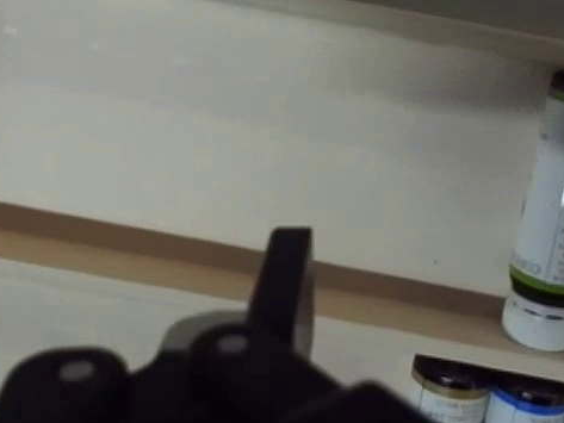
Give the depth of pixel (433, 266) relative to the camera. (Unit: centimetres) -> Approx. 26.4 cm.
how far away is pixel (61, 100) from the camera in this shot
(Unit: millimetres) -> Approx. 263 mm.
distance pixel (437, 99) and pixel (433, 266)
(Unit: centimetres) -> Approx. 5.1 cm.
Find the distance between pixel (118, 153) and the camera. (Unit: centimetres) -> Approx. 26.6 cm.
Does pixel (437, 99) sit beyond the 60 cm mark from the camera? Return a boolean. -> False
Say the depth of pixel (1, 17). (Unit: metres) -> Approx. 0.259 m.
